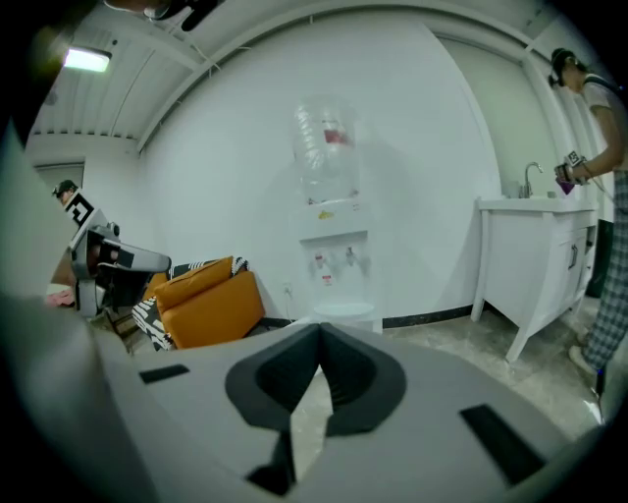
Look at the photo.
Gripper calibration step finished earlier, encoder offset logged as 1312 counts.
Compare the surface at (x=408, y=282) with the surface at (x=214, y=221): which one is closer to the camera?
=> The surface at (x=408, y=282) is closer to the camera.
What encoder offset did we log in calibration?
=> 1312 counts
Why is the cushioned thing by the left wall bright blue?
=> It isn't blue, it's orange-brown.
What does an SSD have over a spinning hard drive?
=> Faster access and no moving parts.
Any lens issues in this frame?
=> Strong fisheye distortion, dark corners, a bit soft.
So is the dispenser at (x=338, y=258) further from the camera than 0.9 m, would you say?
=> no
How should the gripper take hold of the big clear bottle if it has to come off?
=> Grip gently, keep it upright, expect a heavy load.
